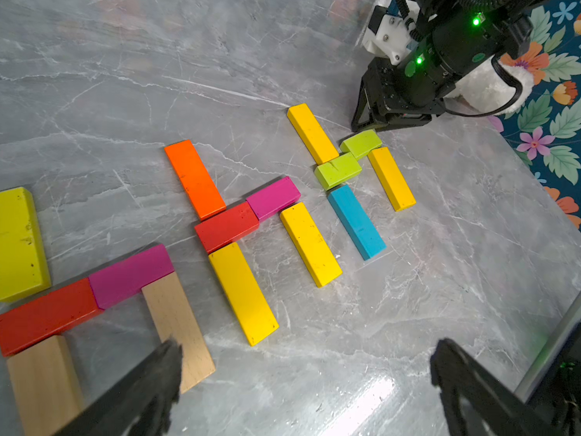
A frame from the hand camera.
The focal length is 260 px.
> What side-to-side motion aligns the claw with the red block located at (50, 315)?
That's 8.1 in to the left.
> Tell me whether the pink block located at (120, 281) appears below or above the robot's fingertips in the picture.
The pink block located at (120, 281) appears above the robot's fingertips in the picture.
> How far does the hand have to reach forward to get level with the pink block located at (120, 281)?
Around 4.4 in to go.
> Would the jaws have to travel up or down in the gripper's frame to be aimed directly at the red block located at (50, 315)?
For pointing at the red block located at (50, 315), the required vertical shift in gripper coordinates is down.
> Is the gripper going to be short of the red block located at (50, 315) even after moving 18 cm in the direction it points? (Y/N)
N
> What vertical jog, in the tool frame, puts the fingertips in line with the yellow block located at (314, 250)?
Shift 3.4 in down.
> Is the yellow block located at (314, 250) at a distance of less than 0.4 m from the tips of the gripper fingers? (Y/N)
Y
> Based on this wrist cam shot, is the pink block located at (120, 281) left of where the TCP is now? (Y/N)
Y
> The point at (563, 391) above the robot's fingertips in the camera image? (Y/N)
N.
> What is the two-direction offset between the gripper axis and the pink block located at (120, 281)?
Shift 6.6 in to the left and 2.8 in down.
